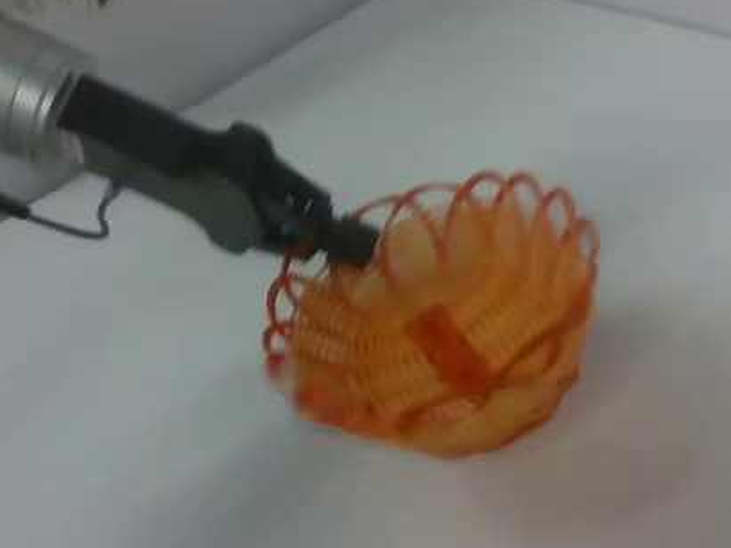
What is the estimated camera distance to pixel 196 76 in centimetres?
89.3

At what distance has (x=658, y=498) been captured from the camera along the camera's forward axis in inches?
15.83

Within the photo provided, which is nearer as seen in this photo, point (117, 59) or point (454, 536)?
point (454, 536)

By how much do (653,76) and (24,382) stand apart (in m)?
0.414

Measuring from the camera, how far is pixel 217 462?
0.519 metres

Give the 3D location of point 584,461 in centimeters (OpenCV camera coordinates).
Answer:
(8.7, 7.5, 43.0)

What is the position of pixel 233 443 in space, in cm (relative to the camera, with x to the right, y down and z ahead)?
(-6.4, 8.3, 52.6)

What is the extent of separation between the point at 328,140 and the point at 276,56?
190mm

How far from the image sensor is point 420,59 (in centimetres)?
79.6

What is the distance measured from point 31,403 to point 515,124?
13.09 inches

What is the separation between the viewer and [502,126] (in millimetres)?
672

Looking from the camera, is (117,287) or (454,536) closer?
(454,536)

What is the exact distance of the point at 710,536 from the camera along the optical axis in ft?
1.248

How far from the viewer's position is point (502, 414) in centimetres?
43.1

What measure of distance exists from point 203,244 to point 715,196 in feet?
1.057

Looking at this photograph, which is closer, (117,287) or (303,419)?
(303,419)

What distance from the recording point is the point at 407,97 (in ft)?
2.479

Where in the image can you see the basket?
[441, 337]
